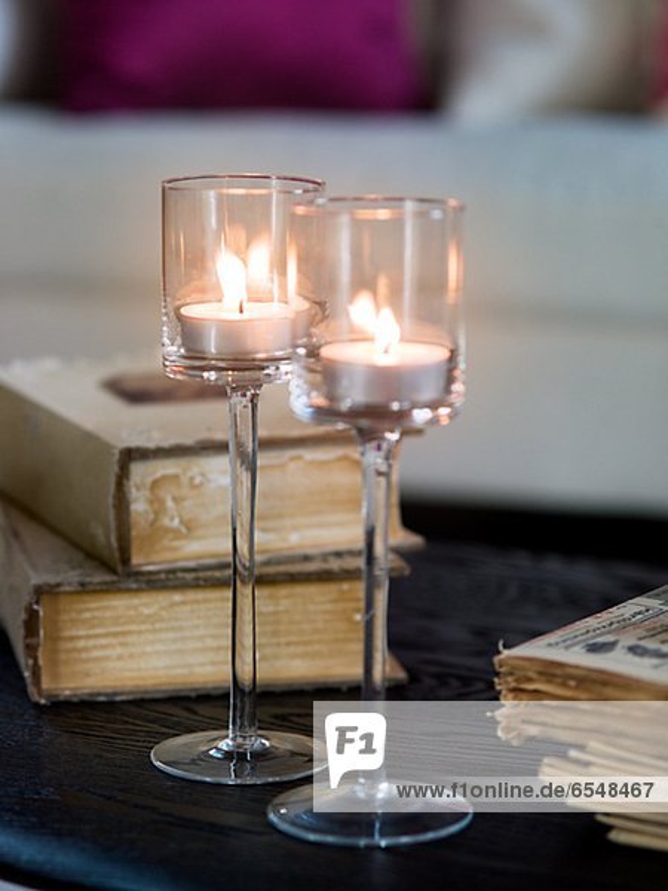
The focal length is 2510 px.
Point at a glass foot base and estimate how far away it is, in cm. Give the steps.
Pixel: (362, 823)
Edges: (267, 817), (465, 826)
Apparent size = sqrt((465 - 267)^2 + (826 - 817)^2) = 198 px
True size: about 6.0 cm
Depth = focal length * true size / apparent size = 2510 * 6.0 / 198 = 76.1 cm
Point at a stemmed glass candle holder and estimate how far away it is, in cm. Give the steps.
Pixel: (379, 397)
Edges: (361, 842), (383, 201)
Apparent size = sqrt((383 - 361)^2 + (842 - 201)^2) = 641 px
True size: about 19.1 cm
Depth = focal length * true size / apparent size = 2510 * 19.1 / 641 = 74.8 cm
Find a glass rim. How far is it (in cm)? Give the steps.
Pixel: (377, 205)
Edges: (293, 207), (465, 205)
Apparent size = sqrt((465 - 293)^2 + (207 - 205)^2) = 172 px
True size: about 5.1 cm
Depth = focal length * true size / apparent size = 2510 * 5.1 / 172 = 74.4 cm
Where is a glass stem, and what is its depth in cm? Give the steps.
Pixel: (244, 565)
Edges: (244, 386), (244, 749)
Apparent size = 749 - 386 = 363 px
True size: about 12.2 cm
Depth = focal length * true size / apparent size = 2510 * 12.2 / 363 = 84.4 cm
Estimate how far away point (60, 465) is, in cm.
96.9
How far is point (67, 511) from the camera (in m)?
0.964
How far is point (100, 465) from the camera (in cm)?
92.3
